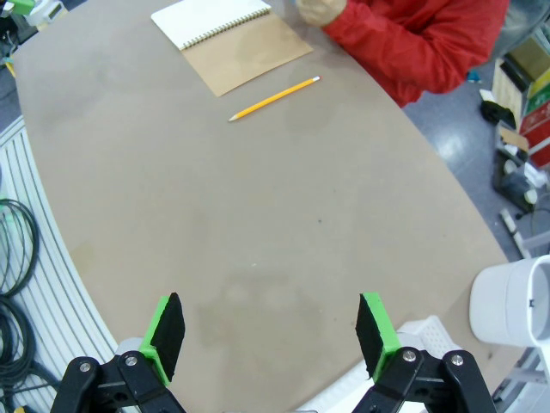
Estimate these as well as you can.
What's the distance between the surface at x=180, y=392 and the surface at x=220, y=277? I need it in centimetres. 17.6 cm
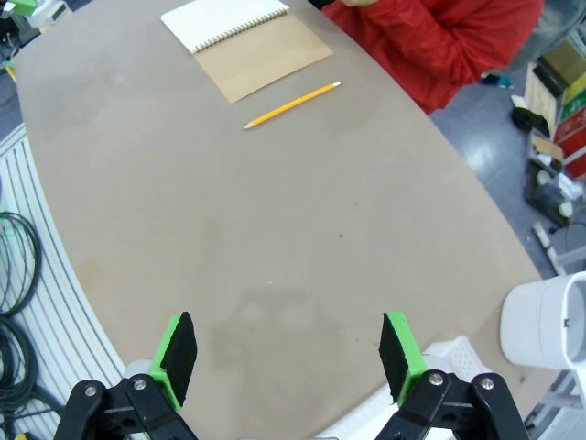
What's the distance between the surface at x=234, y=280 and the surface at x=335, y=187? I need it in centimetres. 18.9 cm
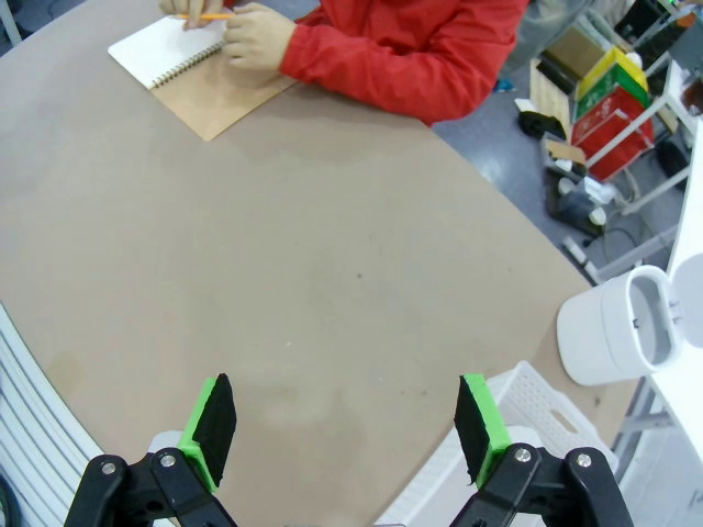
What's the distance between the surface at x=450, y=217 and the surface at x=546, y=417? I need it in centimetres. 28.4 cm
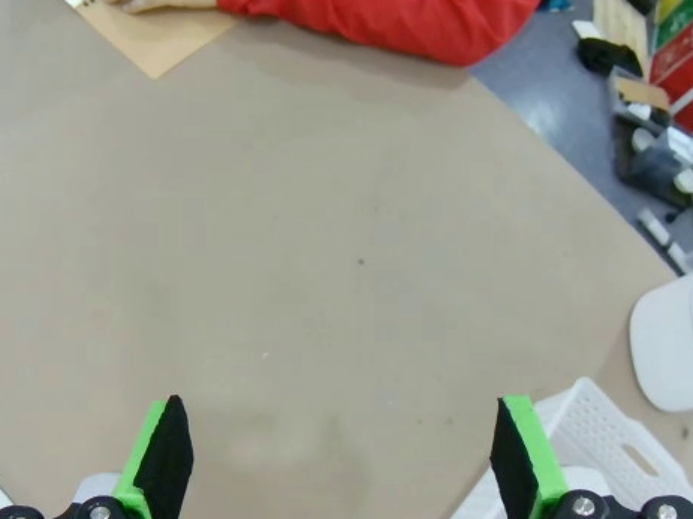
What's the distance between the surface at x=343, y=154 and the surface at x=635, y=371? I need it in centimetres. 35.8 cm
